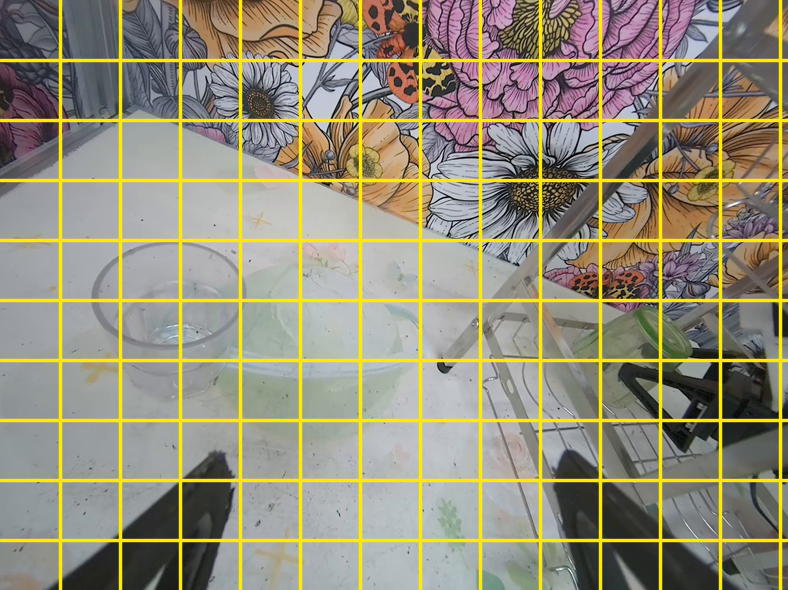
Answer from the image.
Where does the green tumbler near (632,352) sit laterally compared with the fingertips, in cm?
25.1 cm to the right
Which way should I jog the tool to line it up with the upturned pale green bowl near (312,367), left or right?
left
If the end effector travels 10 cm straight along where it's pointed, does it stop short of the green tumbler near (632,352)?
yes
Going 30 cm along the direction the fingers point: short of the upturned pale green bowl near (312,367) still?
no
